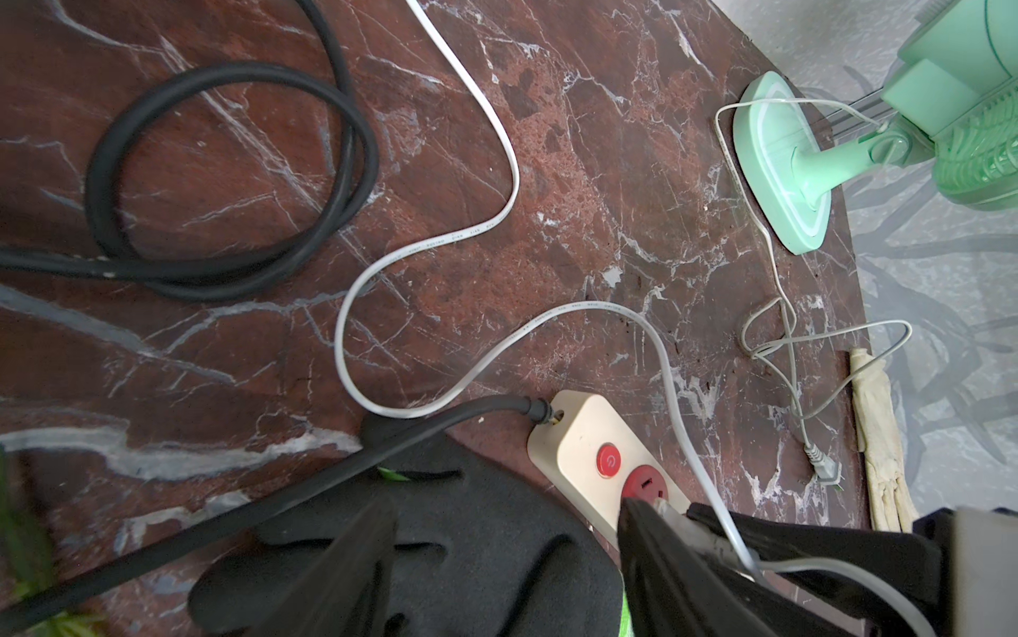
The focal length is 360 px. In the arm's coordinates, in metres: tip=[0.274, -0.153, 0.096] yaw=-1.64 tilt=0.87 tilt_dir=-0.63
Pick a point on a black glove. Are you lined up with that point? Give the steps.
Black glove: at (503, 567)
Going straight down, the gripper lands at: (415, 475)
Error right in the image ≈ 0.045 m
Error up in the image ≈ -0.042 m
Image right, in the arm's axes = (cos(yaw), sin(yaw)) = (cos(-1.64), sin(-1.64)) = (-0.069, -0.998)
Image up, in the arm's axes = (-sin(yaw), cos(yaw)) = (0.998, -0.069)
Move = error right · image right + error up · image up = 0.045 · (-0.069, -0.998) + (-0.042) · (0.998, -0.069) = (-0.045, -0.042) m
Target = tip + move = (0.274, -0.153) + (-0.045, -0.042) = (0.229, -0.195) m
Length of the move = √((-0.045)² + (-0.042)²) = 0.062 m
Lined up (within 0.02 m)? 0.062 ≥ 0.02, so no
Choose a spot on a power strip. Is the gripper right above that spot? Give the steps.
Power strip: at (585, 449)
Going straight down, the gripper lands at: (415, 475)
Error right in the image ≈ 0.084 m
Error up in the image ≈ 0.007 m
Image right, in the arm's axes = (cos(yaw), sin(yaw)) = (cos(-1.64), sin(-1.64)) = (-0.069, -0.998)
Image up, in the arm's axes = (-sin(yaw), cos(yaw)) = (0.998, -0.069)
Move = error right · image right + error up · image up = 0.084 · (-0.069, -0.998) + 0.007 · (0.998, -0.069) = (0.001, -0.084) m
Target = tip + move = (0.274, -0.153) + (0.001, -0.084) = (0.275, -0.237) m
Length of the move = √(0.001² + (-0.084)²) = 0.084 m
Lined up (within 0.02 m)? 0.084 ≥ 0.02, so no
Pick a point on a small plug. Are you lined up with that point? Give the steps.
Small plug: at (825, 465)
Going straight down, the gripper lands at: (415, 475)
Error right in the image ≈ 0.429 m
Error up in the image ≈ -0.028 m (measured parallel to the ground, though from here the point appears above the landing spot)
Image right, in the arm's axes = (cos(yaw), sin(yaw)) = (cos(-1.64), sin(-1.64)) = (-0.069, -0.998)
Image up, in the arm's axes = (-sin(yaw), cos(yaw)) = (0.998, -0.069)
Move = error right · image right + error up · image up = 0.429 · (-0.069, -0.998) + (-0.028) · (0.998, -0.069) = (-0.058, -0.426) m
Target = tip + move = (0.274, -0.153) + (-0.058, -0.426) = (0.216, -0.579) m
Length of the move = √((-0.058)² + (-0.426)²) = 0.430 m
Lined up (within 0.02 m)? 0.430 ≥ 0.02, so no
